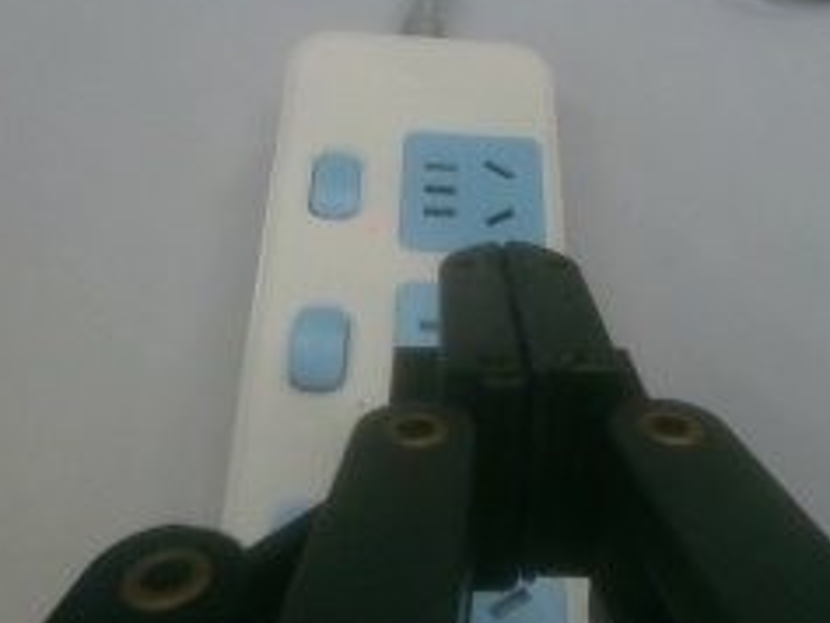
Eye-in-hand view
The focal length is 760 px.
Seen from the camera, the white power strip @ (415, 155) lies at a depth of 18.8 centimeters.
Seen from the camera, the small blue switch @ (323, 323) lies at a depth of 16.3 centimeters.
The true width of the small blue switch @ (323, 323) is 1.2 centimeters.
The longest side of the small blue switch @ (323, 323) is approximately 1.8 centimeters.
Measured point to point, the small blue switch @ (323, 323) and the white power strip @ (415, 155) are 5.0 centimeters apart.
